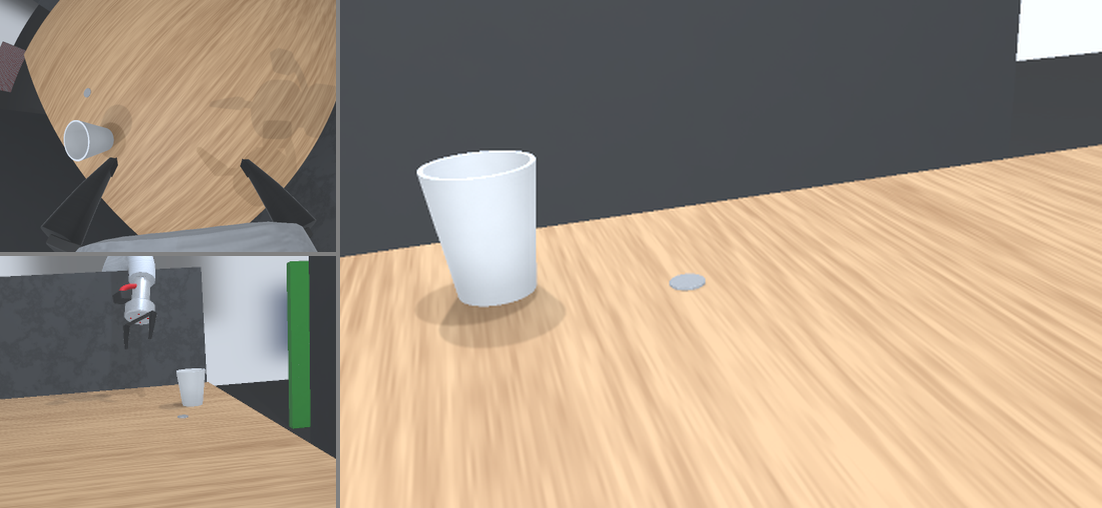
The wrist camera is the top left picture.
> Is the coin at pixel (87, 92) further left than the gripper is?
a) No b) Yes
b
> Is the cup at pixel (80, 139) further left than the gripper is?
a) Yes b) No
a
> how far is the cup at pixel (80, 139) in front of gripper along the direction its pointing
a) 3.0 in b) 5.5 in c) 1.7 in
b
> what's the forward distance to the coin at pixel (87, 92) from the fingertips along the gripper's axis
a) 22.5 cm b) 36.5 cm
a
